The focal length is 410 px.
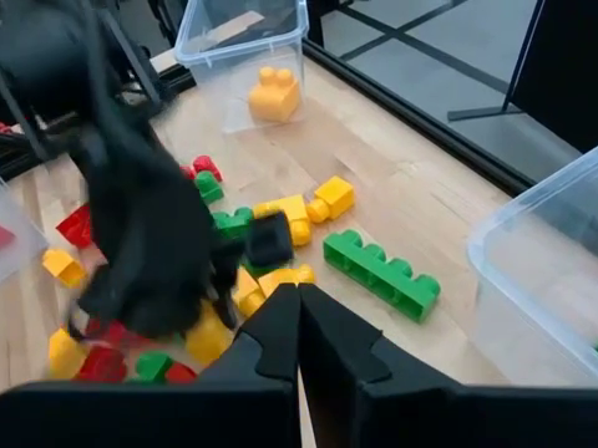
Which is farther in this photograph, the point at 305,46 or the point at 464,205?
the point at 305,46

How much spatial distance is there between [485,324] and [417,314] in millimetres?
71

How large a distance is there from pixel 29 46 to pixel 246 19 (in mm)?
608

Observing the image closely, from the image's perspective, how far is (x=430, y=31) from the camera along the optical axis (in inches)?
90.35

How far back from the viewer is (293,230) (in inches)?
18.58

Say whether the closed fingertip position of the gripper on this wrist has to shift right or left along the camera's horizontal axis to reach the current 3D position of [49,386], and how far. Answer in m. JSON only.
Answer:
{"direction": "left", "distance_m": 0.021}

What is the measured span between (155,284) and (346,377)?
0.214 meters

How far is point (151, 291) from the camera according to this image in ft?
0.828

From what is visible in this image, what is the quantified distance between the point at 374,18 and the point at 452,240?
241.6cm

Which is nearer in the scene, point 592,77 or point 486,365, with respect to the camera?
point 486,365

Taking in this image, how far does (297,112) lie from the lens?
0.638 meters

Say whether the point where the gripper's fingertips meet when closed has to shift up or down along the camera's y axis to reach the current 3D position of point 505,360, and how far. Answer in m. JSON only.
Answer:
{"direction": "down", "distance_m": 0.096}

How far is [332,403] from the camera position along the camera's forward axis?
0.073 m

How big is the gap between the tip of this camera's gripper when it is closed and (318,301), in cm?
1.9

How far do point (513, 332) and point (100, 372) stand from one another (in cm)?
37.5

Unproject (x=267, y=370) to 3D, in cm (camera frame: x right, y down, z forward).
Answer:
(-0.5, 2.2, 6.0)

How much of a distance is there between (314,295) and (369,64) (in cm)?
231.0

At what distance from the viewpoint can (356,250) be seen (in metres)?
0.438

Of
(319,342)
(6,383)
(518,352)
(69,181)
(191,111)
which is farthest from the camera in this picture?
(191,111)

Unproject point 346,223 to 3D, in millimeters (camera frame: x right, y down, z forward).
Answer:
(57, -1, 501)

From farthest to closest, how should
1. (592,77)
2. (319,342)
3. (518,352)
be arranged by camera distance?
1. (592,77)
2. (518,352)
3. (319,342)

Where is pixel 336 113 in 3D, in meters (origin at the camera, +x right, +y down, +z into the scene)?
(0.057, -0.172, 0.635)

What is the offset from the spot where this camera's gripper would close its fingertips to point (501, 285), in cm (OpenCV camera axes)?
(12.9, 2.0, 16.0)

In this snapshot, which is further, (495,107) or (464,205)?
(495,107)

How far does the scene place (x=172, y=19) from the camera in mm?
2200

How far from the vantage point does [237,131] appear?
0.653 meters

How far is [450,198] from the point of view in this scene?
1.639 ft
